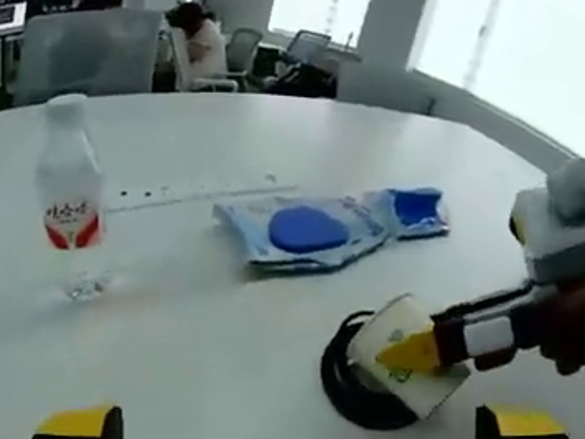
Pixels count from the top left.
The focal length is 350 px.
How far is the small blue packet seen at [416, 208] located from the thin socket strip seen at [200, 188]? (Unit: millimeters) Answer: Going straight from the small blue packet seen at [416, 208] to the thin socket strip seen at [200, 188] covers 326 mm.
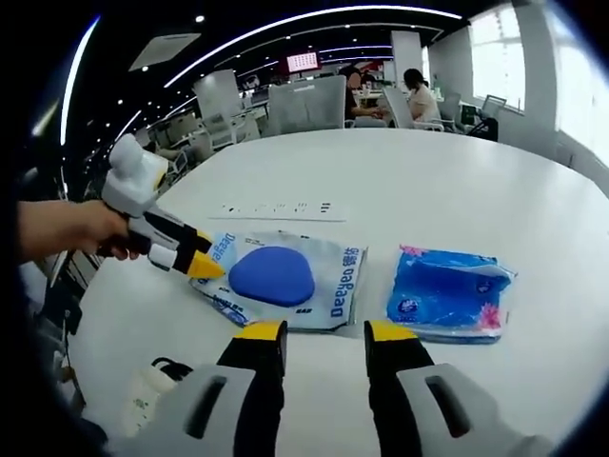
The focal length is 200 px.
How far is the large round white table seen at [457, 181] located from the smaller blue tissue pack seen at [442, 294]? (Unit: millimeters) Answer: Going straight from the large round white table seen at [457, 181] to the smaller blue tissue pack seen at [442, 294] covers 315 mm.
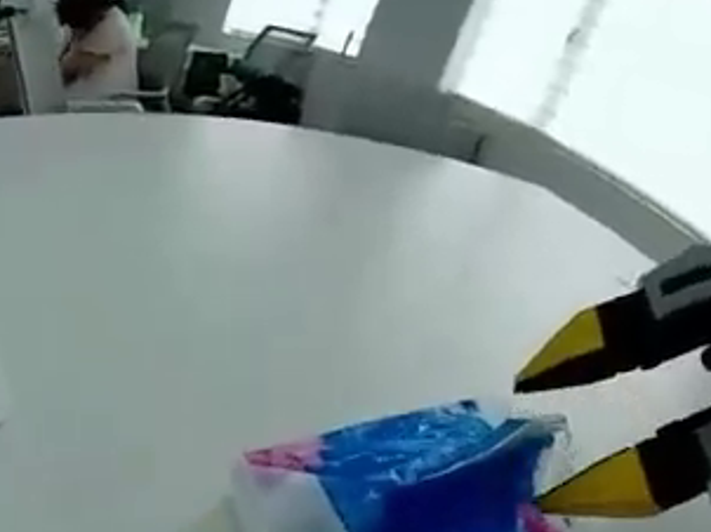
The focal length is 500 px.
How far is the surface at [43, 74] located from the white table seen at [97, 257]? (Unit: millimeters) Answer: Going straight from the surface at [43, 74] to the white table seen at [97, 257] covers 1318 mm.
